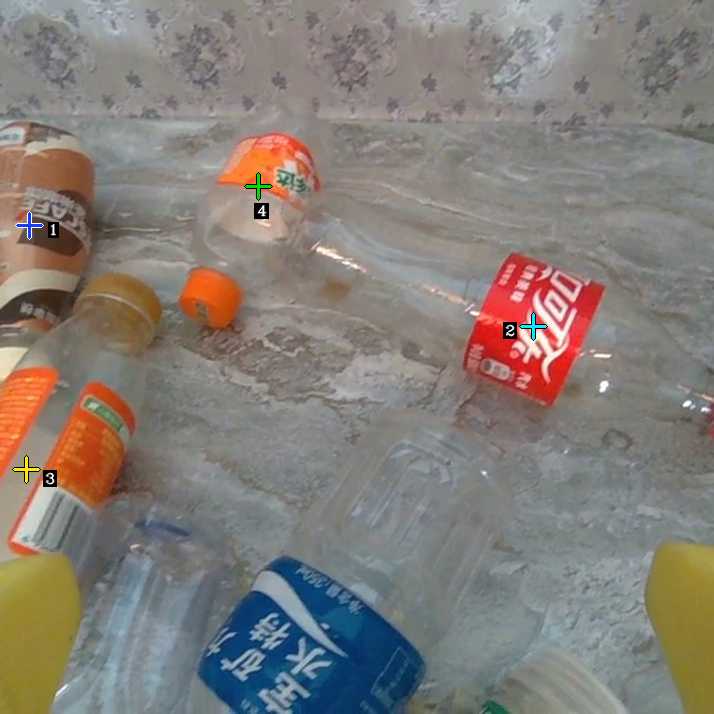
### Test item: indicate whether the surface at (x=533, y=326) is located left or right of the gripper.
right

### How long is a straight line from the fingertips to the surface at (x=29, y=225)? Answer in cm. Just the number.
29.0

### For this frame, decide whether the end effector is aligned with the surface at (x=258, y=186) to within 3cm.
no

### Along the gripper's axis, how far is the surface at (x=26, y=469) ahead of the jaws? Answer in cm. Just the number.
10.4

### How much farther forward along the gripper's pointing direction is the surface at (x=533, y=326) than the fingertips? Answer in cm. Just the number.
16.3

